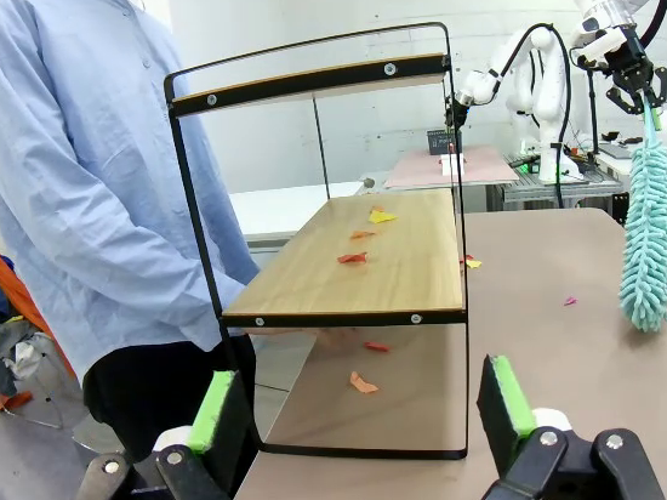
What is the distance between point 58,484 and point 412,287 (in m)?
1.721

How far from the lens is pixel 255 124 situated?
2.614m

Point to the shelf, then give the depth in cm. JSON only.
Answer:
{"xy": [363, 265], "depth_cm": 42.0}

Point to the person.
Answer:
(85, 163)

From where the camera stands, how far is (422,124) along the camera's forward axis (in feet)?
10.797

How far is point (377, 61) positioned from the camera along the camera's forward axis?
267mm

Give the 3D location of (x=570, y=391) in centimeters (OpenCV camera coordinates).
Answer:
(26.0, 15.4, 41.5)

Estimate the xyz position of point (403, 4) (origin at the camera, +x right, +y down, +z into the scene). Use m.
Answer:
(0.534, -1.892, 2.984)

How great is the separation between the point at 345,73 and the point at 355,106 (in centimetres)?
324.7

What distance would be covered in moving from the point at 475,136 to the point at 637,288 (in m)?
2.997

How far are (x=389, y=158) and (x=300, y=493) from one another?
3258 mm

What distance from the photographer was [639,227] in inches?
17.89

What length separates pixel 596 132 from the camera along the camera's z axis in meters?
2.014

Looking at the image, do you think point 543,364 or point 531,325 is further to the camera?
point 531,325

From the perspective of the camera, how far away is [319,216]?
610mm

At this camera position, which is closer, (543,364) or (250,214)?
(543,364)

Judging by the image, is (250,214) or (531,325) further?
(250,214)

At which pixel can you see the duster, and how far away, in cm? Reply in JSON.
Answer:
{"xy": [644, 237], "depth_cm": 44.4}

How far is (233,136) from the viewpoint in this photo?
2346 millimetres

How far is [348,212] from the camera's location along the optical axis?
1.995ft
